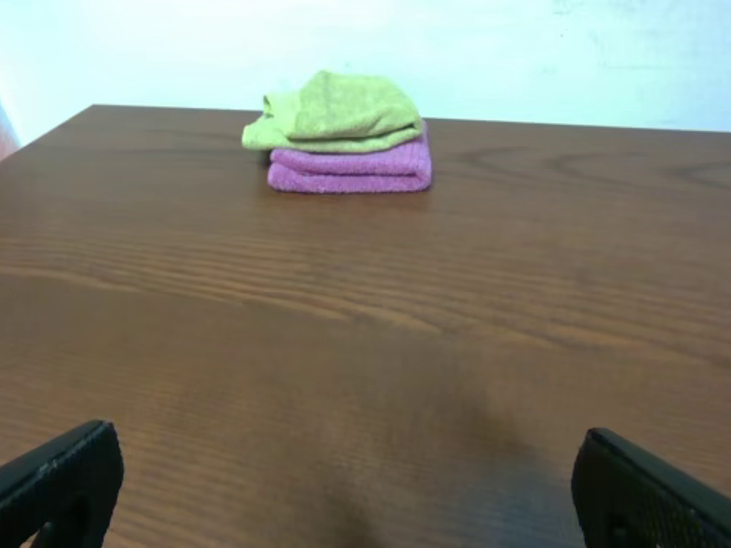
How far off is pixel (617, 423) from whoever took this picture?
0.267 metres from the camera.
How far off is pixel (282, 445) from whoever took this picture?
0.262 metres from the camera.
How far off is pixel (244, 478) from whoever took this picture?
0.248 metres from the camera.
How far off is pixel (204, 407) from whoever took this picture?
0.280 metres from the camera.
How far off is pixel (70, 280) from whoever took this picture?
0.372 metres from the camera.
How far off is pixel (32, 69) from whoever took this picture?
0.671 metres from the camera.
